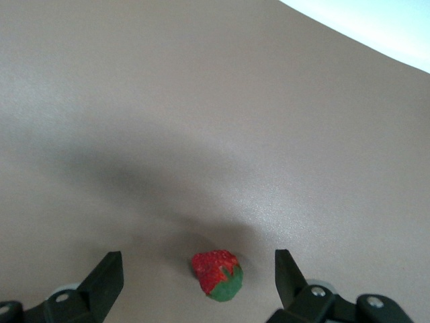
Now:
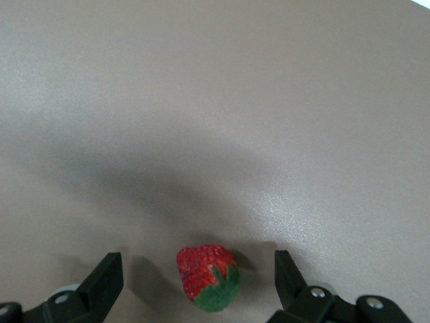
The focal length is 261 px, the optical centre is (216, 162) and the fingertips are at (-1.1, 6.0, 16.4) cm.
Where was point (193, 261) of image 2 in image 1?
[207, 264]
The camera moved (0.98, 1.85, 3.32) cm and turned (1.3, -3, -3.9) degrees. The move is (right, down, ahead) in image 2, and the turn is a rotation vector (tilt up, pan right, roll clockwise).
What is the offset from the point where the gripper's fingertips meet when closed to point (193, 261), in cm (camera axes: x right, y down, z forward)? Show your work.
Same point in image 1: (207, 264)
Lens distortion: small
Corrected for the turn = (207, 264) rotated by (-1.3, 3, 3.9) degrees = (213, 270)
Parallax in x = 213 − 193 = 20 px
Pixels from centre = 213 − 216 = -3 px
Depth = (focal length × move right − pixels from centre × move ahead) / parallax = (261 × 0.98 − (-3) × 3.32) / 20 = (255.78 − (-9.96)) / 20 = 265.74 / 20 = 13.3 cm
Right of the camera = (x − centre x) × depth / focal length = (193 − 216) × 13.3 / 261 = -1.2 cm
Down from the camera = (y − centre y) × depth / focal length = (261 − 162) × 13.3 / 261 = 5.0 cm
From the fingertips = (right, down, depth) − fingertips = (-1.2, 5.0, 13.3) − (-1.1, 6.0, 16.4) = (-0.1, -1.0, -3.1) cm
Between the fingers? maybe
